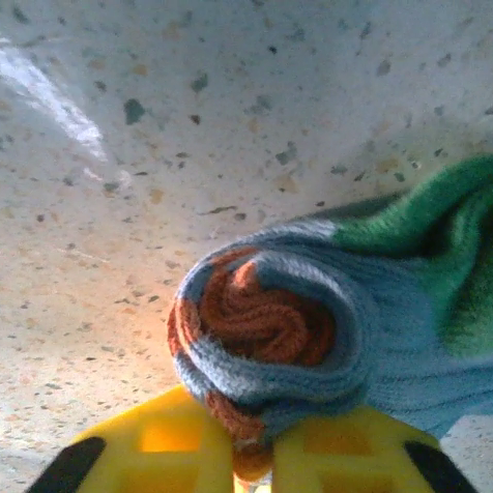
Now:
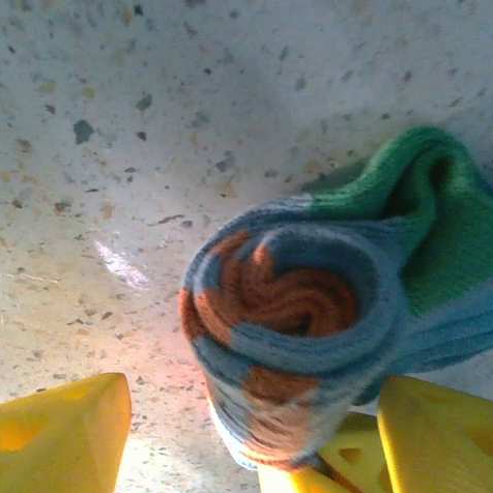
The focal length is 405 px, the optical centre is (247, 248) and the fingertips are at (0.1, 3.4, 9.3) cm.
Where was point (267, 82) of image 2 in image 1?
[343, 64]
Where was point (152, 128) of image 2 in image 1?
[207, 112]
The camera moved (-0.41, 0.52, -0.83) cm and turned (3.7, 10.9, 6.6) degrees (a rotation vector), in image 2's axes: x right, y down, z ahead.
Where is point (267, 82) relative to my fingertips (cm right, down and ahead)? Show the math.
Same point in image 1: (343, 64)
Lens distortion: small
Without the rotation = (343, 64) rotated by (-3.7, -10.9, -6.6) degrees = (244, 93)
Shift in x = 244 - 267 = -23 px
Pixels from centre = 244 - 247 = -3 px
Depth = (focal length * move right - pixels from centre * move ahead) / shift = (405 * (-0.41) - (-3) * (-0.83)) / (-23) = (-166.05 - 2.49) / (-23) = -168.54 / (-23) = 7.3 cm
Right of the camera = (x - centre x) * depth / focal length = (267 - 247) * 7.3 / 405 = 0.4 cm
Down from the camera = (y - centre y) * depth / focal length = (82 - 248) * 7.3 / 405 = -3.0 cm
From the fingertips = (right, down, depth) - fingertips = (0.4, -3.0, 7.3) - (0.1, 3.4, 9.3) = (0.3, -6.4, -2.0) cm
Would closing now pinch that exact spot? no
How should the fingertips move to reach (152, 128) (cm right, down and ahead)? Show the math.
Same point in image 1: (207, 112)
Lens distortion: small
Without the rotation = (207, 112) rotated by (-3.7, -10.9, -6.6) degrees = (114, 146)
Shift in x = 114 - 152 = -38 px
Pixels from centre = 114 - 247 = -133 px
Depth = (focal length * move right - pixels from centre * move ahead) / shift = (405 * (-0.41) - (-133) * (-0.83)) / (-38) = (-166.05 - 110.39) / (-38) = -276.44 / (-38) = 7.3 cm
Right of the camera = (x - centre x) * depth / focal length = (152 - 247) * 7.3 / 405 = -1.7 cm
Down from the camera = (y - centre y) * depth / focal length = (128 - 248) * 7.3 / 405 = -2.2 cm
From the fingertips = (right, down, depth) - fingertips = (-1.7, -2.2, 7.3) - (0.1, 3.4, 9.3) = (-1.8, -5.6, -2.0) cm
Would closing now pinch that exact spot? no
